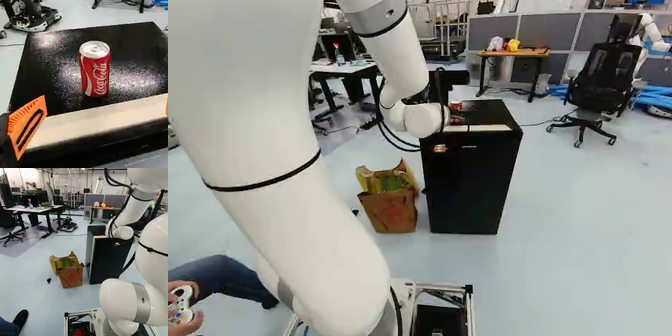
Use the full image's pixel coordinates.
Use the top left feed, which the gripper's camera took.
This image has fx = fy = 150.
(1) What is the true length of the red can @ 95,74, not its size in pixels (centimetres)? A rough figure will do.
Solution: 11 cm, roughly.
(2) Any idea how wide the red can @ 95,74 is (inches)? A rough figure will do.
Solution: Somewhere near 2 in.
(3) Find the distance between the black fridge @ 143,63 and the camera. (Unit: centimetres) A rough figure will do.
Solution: Estimated at 41 cm.
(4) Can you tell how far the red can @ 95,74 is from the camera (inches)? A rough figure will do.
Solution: I'd say 11 in.
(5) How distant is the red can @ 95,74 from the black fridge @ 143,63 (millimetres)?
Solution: About 181 mm, straight-line.
